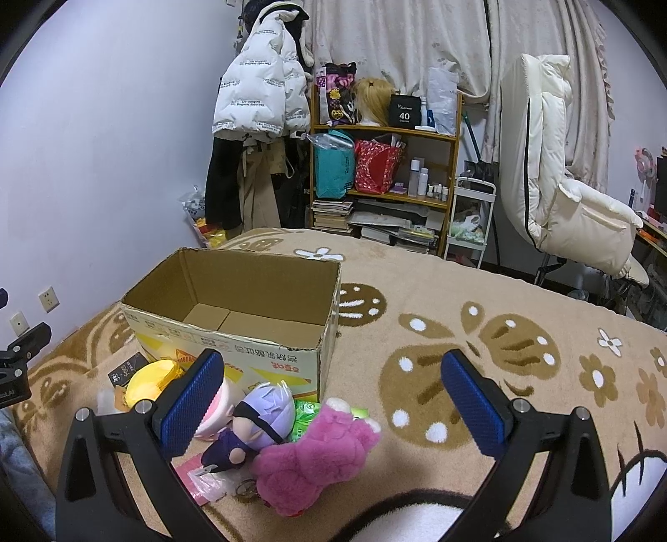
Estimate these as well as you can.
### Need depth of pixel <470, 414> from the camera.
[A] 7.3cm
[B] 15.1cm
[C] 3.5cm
A

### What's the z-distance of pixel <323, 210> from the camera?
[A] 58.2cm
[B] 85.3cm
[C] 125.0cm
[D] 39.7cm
C

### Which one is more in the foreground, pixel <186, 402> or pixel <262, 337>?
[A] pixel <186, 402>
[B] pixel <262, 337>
A

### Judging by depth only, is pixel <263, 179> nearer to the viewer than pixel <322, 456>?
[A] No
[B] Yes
A

